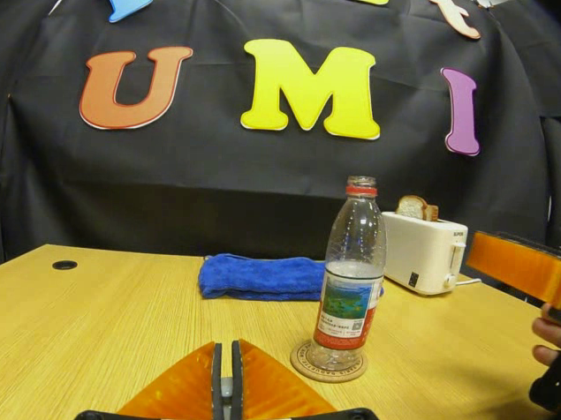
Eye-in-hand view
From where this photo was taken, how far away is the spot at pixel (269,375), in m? Approx. 0.110 m
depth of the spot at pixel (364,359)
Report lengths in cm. Approx. 25.8 cm
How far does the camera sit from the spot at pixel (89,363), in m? Approx. 0.180 m
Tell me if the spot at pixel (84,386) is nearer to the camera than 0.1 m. No
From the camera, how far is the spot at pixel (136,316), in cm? Approx. 29.8 cm
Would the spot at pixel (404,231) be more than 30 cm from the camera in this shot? Yes
